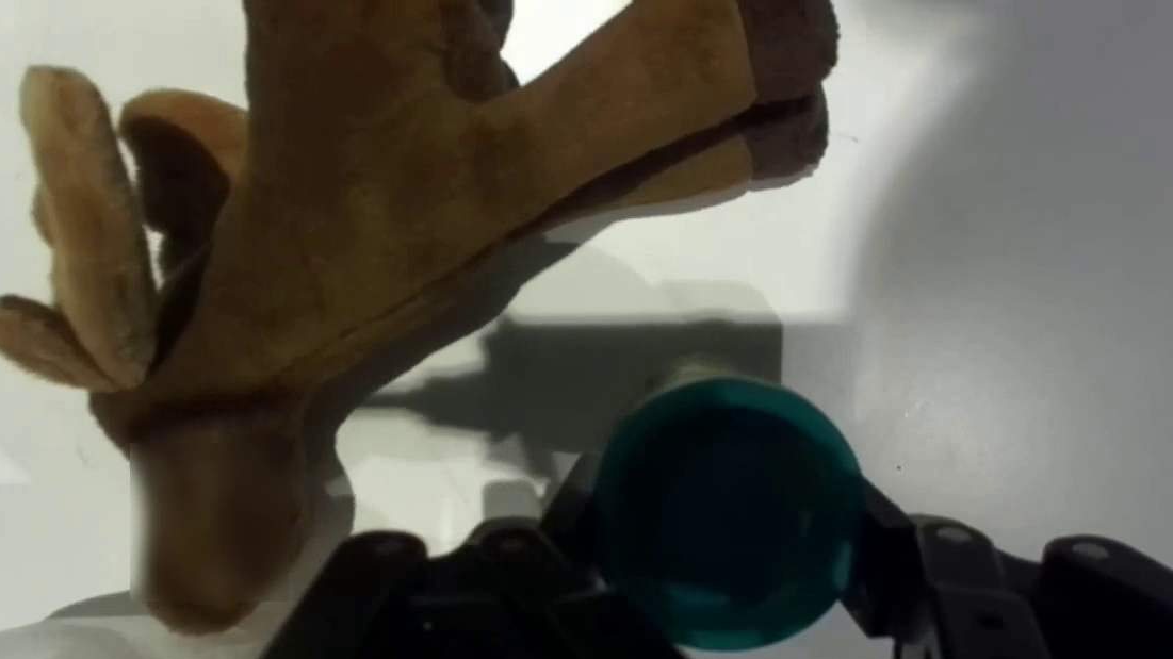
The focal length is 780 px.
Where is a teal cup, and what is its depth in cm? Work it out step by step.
Position in the image: (729, 511)
Edge pixels: (696, 647), (756, 379)
Apparent size = √((756 - 696)² + (647 - 379)²) = 275 px
Physical size ≈ 5.2 cm
Distance = focal length · physical size / apparent size = 780 · 5.2 / 275 = 14.7 cm
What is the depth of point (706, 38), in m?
0.14
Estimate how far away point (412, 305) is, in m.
0.16
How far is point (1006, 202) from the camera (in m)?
0.19
